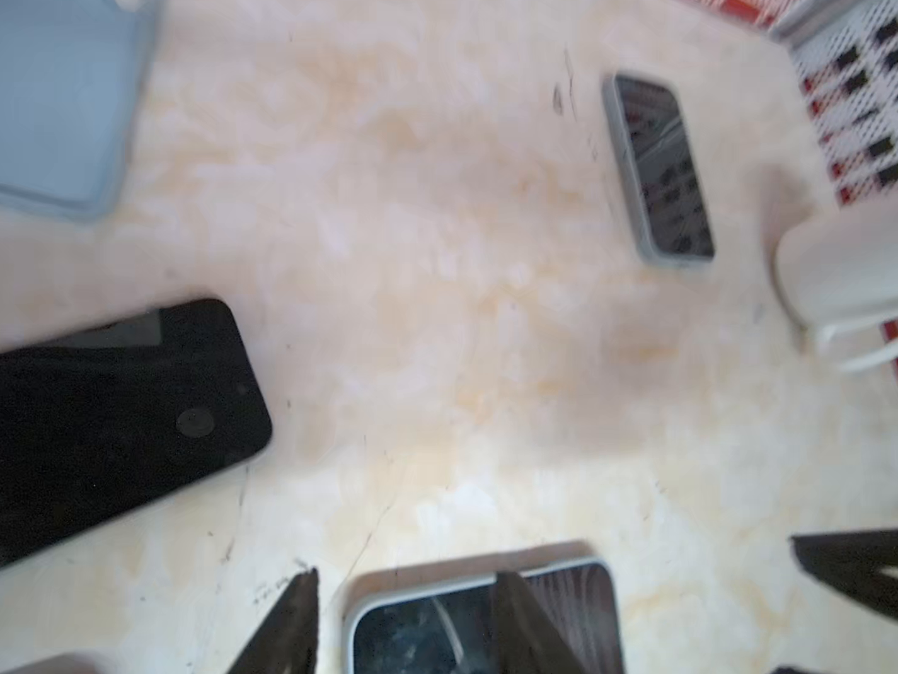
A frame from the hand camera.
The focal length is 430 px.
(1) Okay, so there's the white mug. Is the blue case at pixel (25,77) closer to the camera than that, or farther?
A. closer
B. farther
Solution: A
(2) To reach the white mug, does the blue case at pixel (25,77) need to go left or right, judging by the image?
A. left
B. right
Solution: B
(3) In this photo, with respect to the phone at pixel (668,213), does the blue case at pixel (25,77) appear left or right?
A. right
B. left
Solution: B
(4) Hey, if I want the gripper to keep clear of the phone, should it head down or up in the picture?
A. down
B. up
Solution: A
